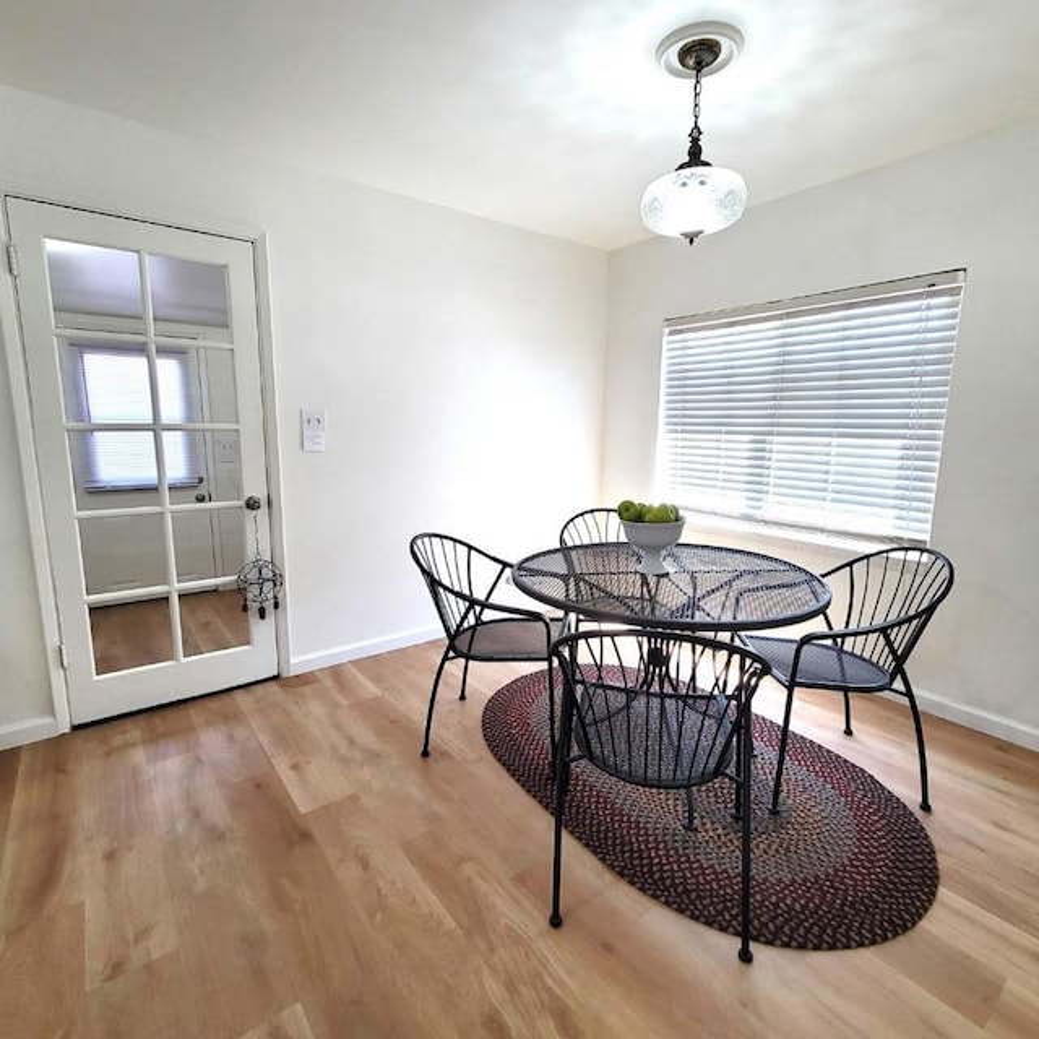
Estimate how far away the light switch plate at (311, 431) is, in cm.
272.1
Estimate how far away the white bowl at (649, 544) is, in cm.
197.4
